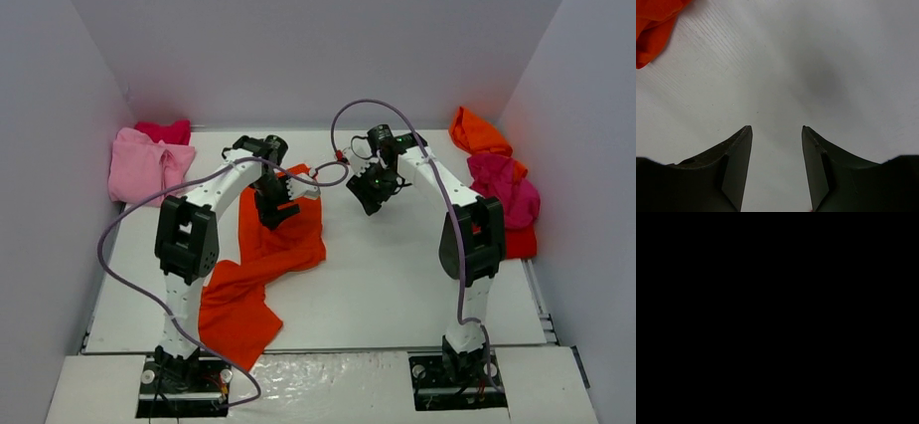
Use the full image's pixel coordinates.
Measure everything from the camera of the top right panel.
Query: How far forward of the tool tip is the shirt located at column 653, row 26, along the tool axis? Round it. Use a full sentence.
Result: Along where the gripper points, the separation between its tips and the shirt located at column 653, row 26 is 0.10 m.
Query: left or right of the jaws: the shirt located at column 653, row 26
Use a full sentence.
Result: With the gripper as reference, the shirt located at column 653, row 26 sits to the left.
